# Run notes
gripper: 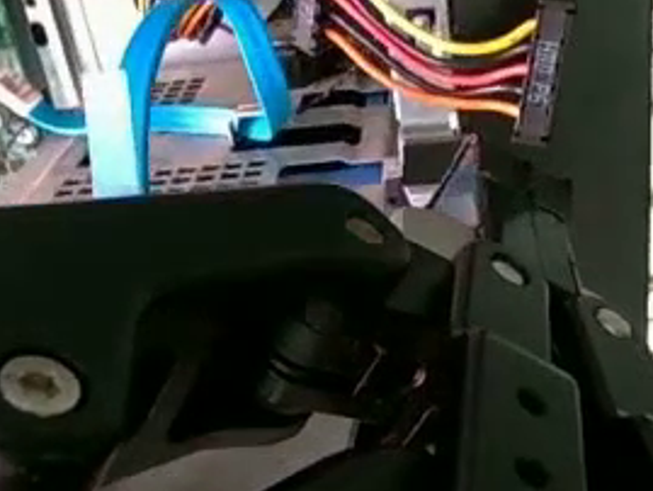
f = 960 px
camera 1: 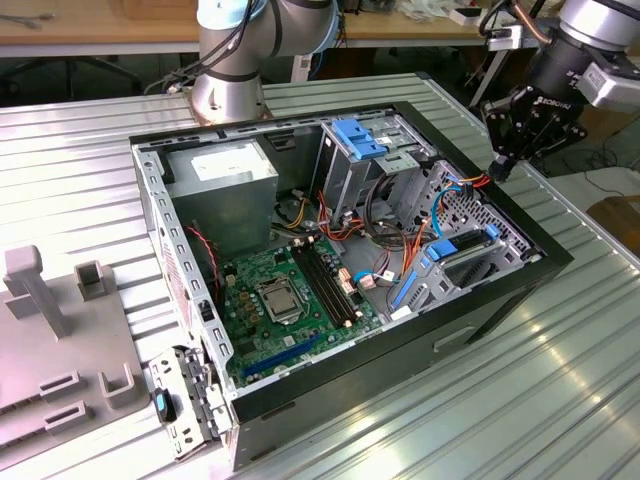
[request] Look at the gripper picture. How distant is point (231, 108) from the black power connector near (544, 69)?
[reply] 14 centimeters.
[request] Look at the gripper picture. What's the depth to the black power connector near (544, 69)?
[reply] 16 centimeters.
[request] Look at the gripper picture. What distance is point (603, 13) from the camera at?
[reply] 17 centimeters.
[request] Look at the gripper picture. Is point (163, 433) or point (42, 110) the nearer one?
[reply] Point (163, 433).
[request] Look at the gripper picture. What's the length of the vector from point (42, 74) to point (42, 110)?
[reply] 6 centimeters.
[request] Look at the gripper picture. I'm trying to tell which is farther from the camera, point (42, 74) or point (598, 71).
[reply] Point (42, 74).
